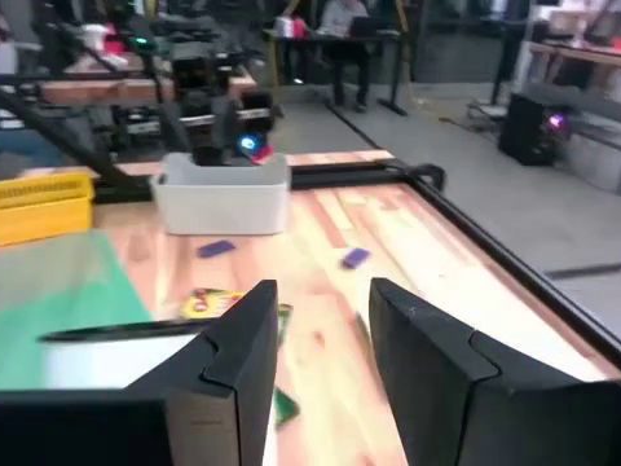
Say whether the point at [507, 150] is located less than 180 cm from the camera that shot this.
Nope.
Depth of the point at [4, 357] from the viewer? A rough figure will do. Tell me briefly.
Looks like 39 cm.
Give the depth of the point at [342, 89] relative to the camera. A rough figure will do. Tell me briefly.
Depth: 446 cm.
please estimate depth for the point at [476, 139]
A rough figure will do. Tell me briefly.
I'd say 386 cm.
